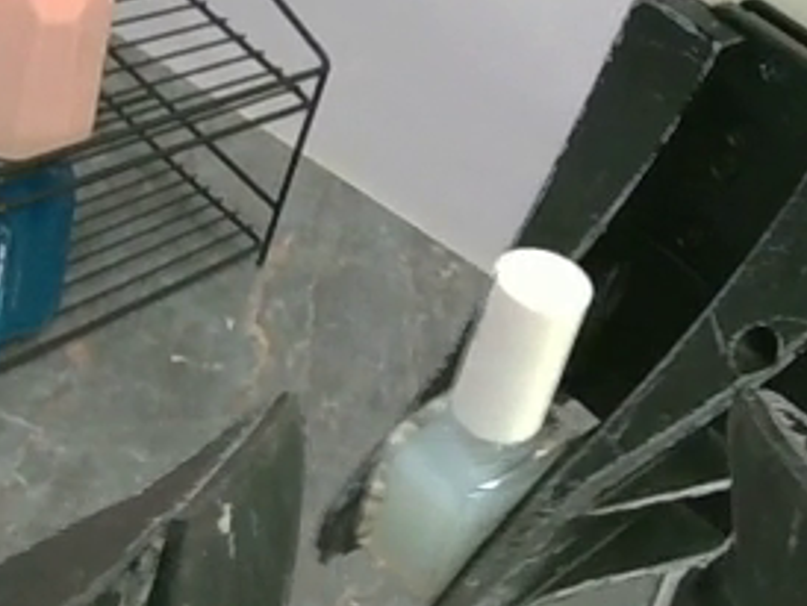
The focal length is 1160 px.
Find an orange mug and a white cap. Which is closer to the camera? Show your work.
Orange mug: pixel (19, 22), depth ≈ 51.3 cm
White cap: pixel (528, 325), depth ≈ 18.0 cm
Comparison: 18.0 < 51.3
Answer: white cap
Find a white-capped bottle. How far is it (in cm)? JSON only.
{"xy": [475, 448], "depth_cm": 19.7}
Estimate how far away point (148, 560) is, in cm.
9.2
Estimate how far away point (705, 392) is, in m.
0.206
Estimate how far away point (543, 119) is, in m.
0.848
